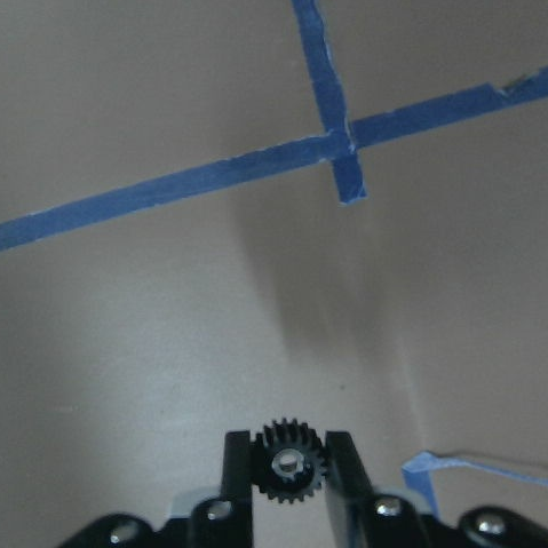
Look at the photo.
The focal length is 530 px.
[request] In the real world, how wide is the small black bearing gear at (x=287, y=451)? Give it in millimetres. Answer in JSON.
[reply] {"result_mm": 19}
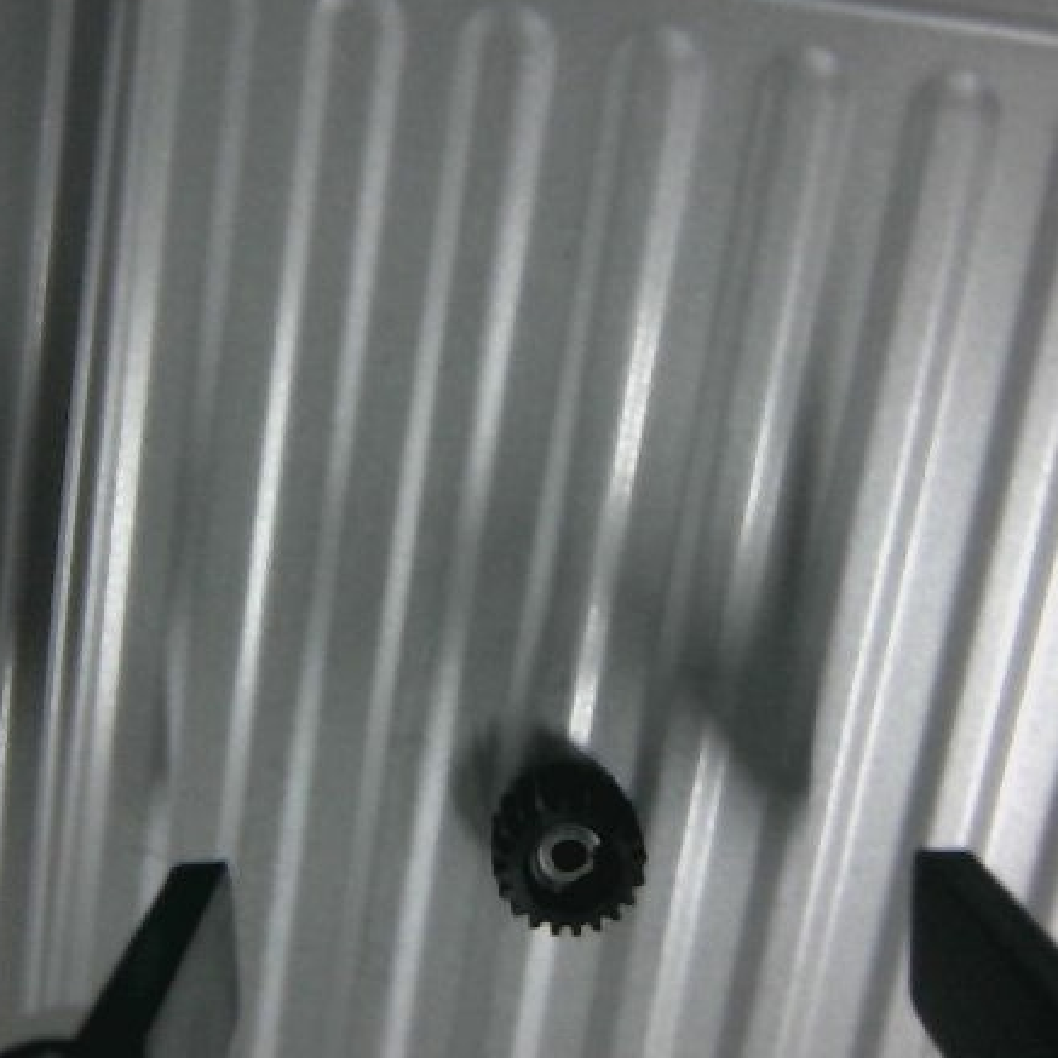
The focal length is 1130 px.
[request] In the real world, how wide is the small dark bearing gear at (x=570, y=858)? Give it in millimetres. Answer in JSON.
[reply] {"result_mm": 21}
